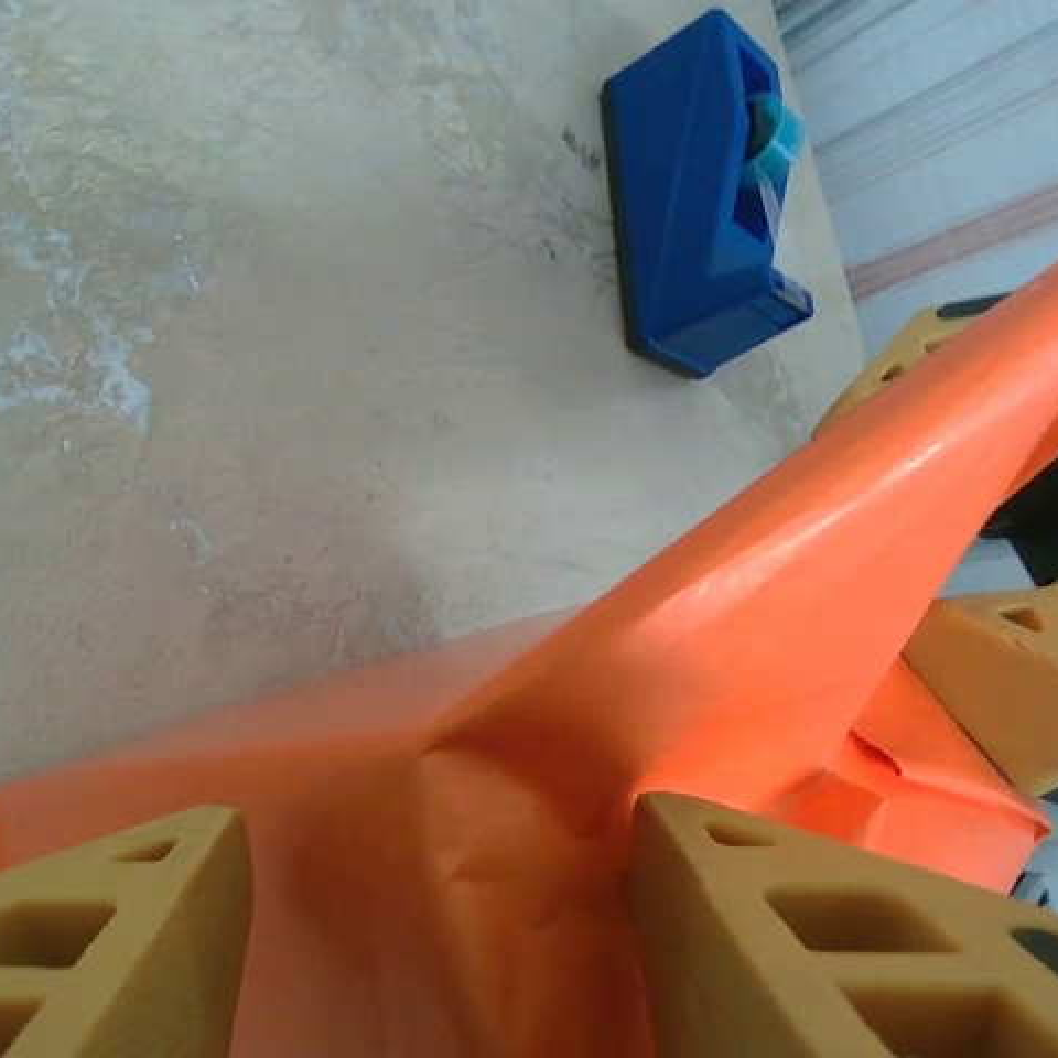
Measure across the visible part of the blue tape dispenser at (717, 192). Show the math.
True size ≈ 8.3 cm
Opposite edges: (610, 204), (788, 185)
Apparent size = √((788 - 610)² + (204 - 185)²) = 179 px
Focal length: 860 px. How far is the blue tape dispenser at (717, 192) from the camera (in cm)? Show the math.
Depth = focal length · true size / apparent size = 860 · 8.3 / 179 = 39.9 cm
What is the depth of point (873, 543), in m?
0.09
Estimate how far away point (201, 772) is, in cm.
11.5
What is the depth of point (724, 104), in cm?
38.2
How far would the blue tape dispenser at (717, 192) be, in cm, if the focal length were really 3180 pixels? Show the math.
Depth = focal length · true size / apparent size = 3180 · 8.3 / 179 = 147.5 cm
